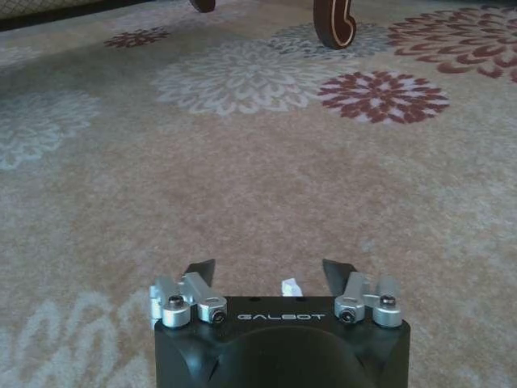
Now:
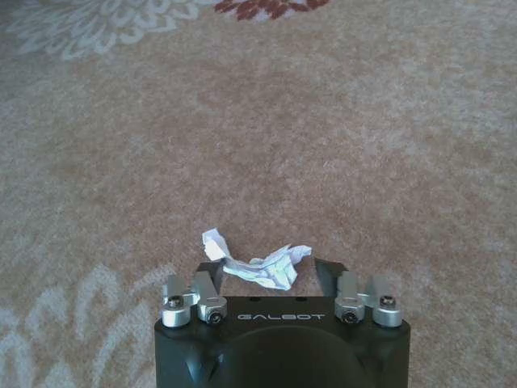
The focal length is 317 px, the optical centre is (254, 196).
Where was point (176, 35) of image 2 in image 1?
[286, 116]
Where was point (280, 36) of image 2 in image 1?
[377, 138]
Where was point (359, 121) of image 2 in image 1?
[445, 224]
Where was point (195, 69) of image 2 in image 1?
[299, 145]
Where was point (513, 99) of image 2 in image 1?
out of view
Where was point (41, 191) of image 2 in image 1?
[152, 207]
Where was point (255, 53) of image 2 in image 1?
[354, 146]
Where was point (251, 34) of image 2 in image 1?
[352, 130]
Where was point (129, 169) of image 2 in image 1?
[230, 210]
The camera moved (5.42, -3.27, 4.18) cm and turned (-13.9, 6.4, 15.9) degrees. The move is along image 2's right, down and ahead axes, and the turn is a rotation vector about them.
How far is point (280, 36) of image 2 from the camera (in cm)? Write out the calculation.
In image 1: (377, 138)
Lens distortion: small
Without the rotation = (377, 138) rotated by (13.9, -6.4, -15.9) degrees = (315, 28)
Disparity in x = 315 − 280 = 35 px
Pixels from centre = 315 − 254 = 61 px
Depth = (focal length × move right − pixels from centre × move ahead) ÷ disparity = (317 × 5.42 − 61 × 4.18) ÷ 35 = (1718.14 − 254.98) ÷ 35 = 1463.16 ÷ 35 = 41.8 cm
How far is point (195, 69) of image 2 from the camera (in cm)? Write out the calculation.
In image 1: (299, 145)
Lens distortion: small
Without the rotation = (299, 145) rotated by (13.9, -6.4, -15.9) degrees = (238, 56)
Disparity in x = 238 − 195 = 43 px
Pixels from centre = 238 − 254 = -16 px
Depth = (focal length × move right − pixels from centre × move ahead) ÷ disparity = (317 × 5.42 − (-16) × 4.18) ÷ 43 = (1718.14 − (-66.88)) ÷ 43 = 1785.02 ÷ 43 = 41.5 cm
